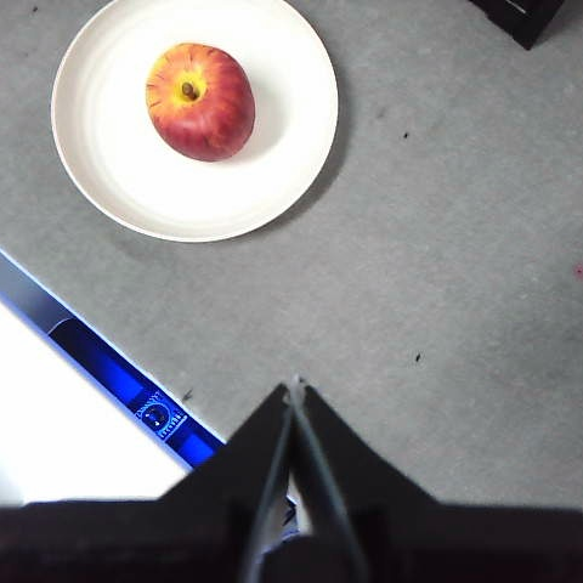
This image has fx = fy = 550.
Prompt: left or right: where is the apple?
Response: left

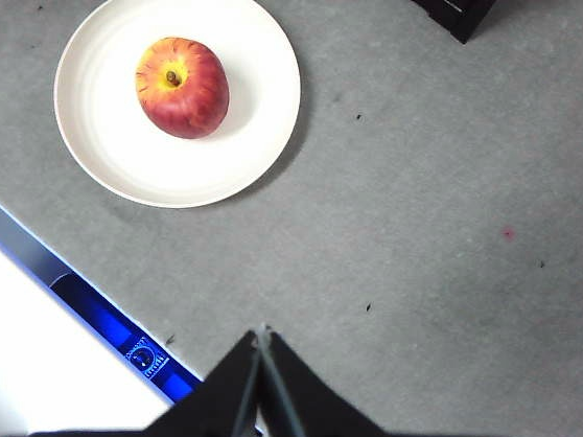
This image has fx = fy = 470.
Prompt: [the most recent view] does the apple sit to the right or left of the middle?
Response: left

